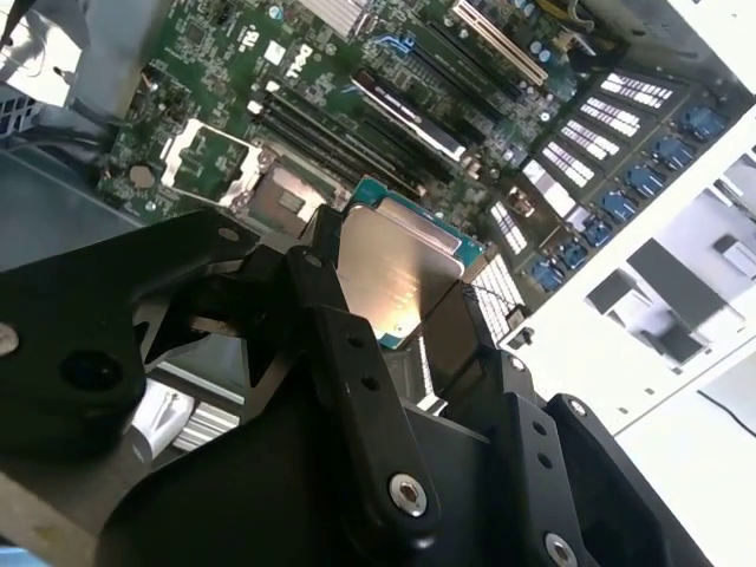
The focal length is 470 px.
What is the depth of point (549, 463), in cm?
8.2
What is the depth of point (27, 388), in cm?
5.6
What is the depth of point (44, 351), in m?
0.061
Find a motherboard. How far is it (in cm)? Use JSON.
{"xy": [285, 100], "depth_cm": 36.1}
